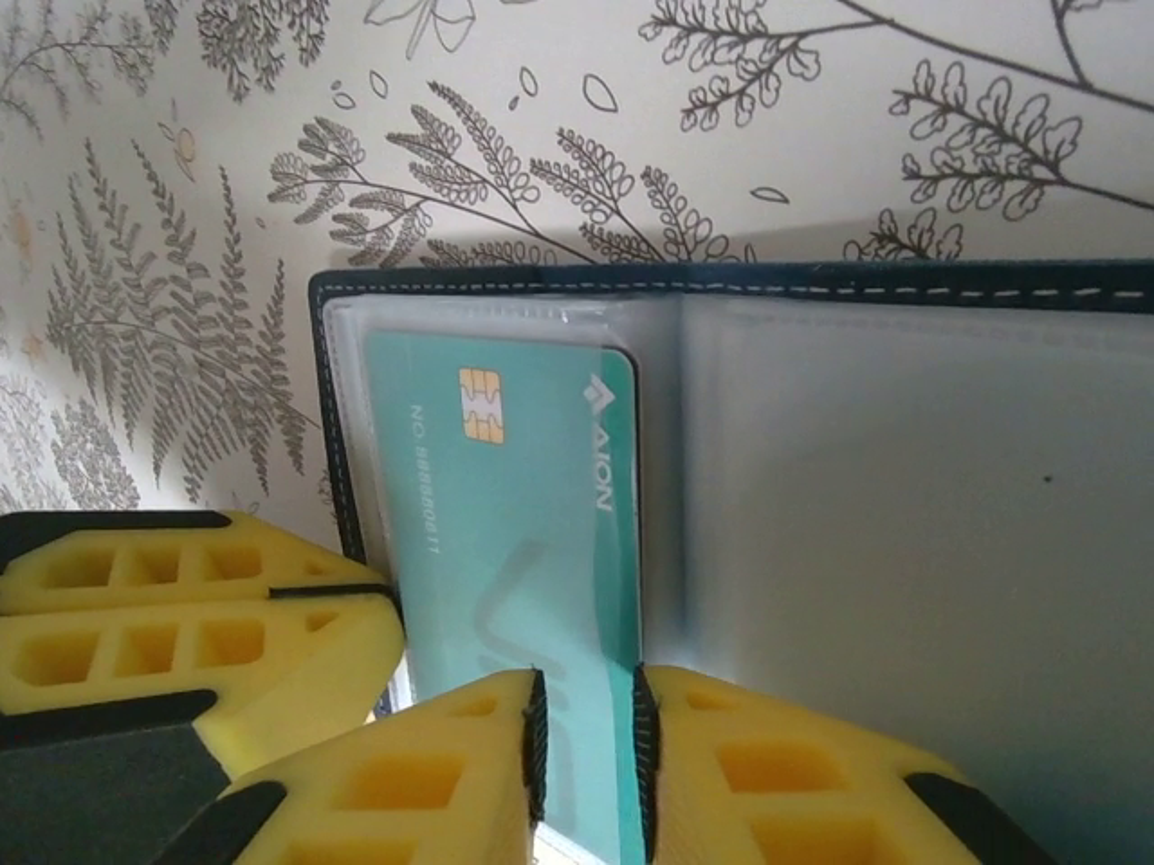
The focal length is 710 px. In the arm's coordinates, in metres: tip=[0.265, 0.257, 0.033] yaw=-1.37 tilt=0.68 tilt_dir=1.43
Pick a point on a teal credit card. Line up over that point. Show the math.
Teal credit card: pixel (507, 437)
Where the gripper would land: (635, 663)
Error right in the picture: about -0.020 m
Error up in the picture: about 0.032 m
Picture right, in the arm's axes = (cos(yaw), sin(yaw)) = (cos(-1.37), sin(-1.37)) = (0.199, -0.980)
Picture up, in the arm's axes = (-sin(yaw), cos(yaw)) = (0.980, 0.199)
Move = error right * picture right + error up * picture up = -0.020 * (0.199, -0.980) + 0.032 * (0.980, 0.199) = (0.027, 0.026) m
New position = tip + move = (0.265, 0.257) + (0.027, 0.026) = (0.292, 0.283) m
Length of the move = sqrt(0.027^2 + 0.026^2) = 0.037 m
Lined up already (within 0.02 m)? 0.037 >= 0.02, so no
